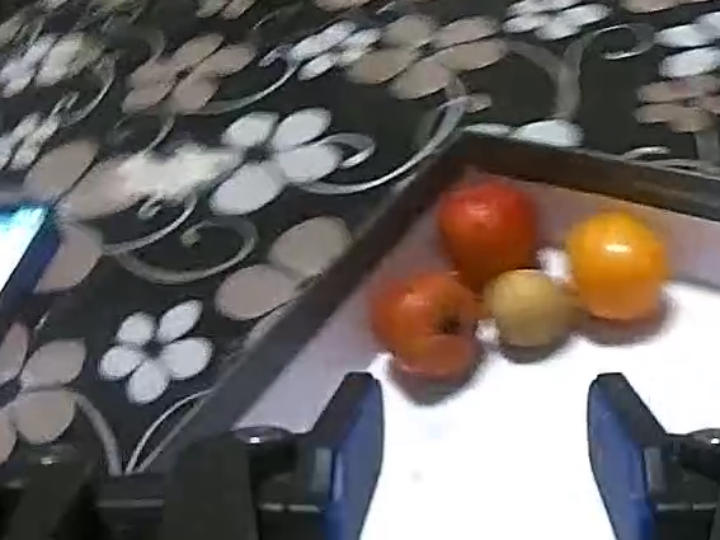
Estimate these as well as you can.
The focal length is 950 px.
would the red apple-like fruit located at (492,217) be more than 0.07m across No.
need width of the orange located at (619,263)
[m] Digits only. 0.028
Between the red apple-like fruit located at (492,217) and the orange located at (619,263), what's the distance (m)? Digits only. 0.042
